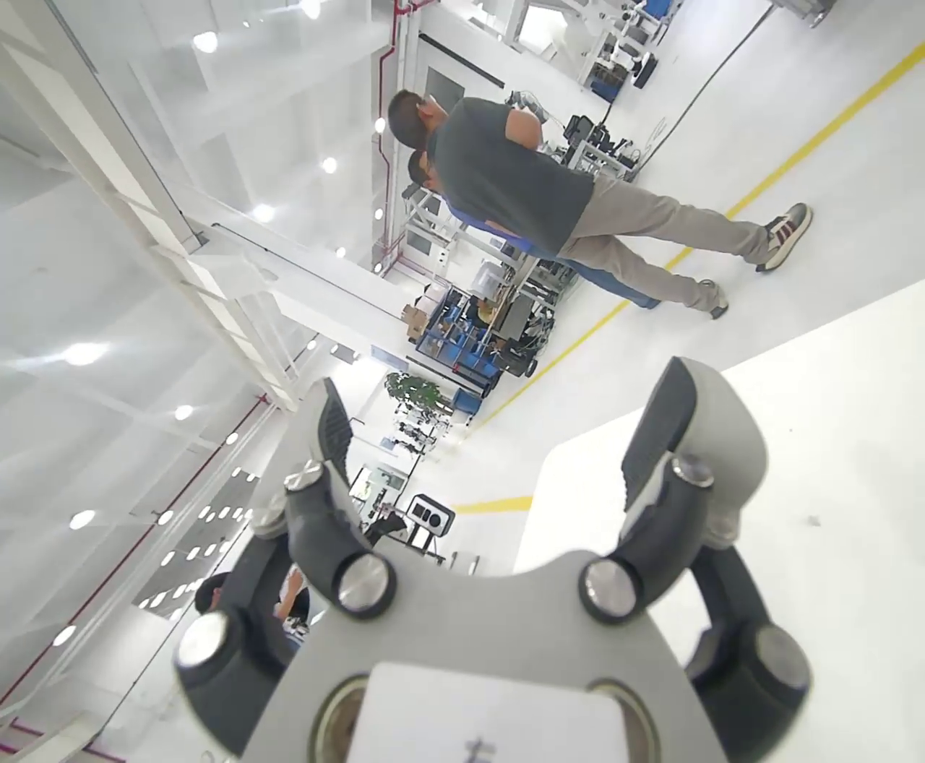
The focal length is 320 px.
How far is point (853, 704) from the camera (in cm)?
18.1
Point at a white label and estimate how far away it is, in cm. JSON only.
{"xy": [419, 714], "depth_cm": 4.5}
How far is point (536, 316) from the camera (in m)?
4.772
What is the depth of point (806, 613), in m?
0.222
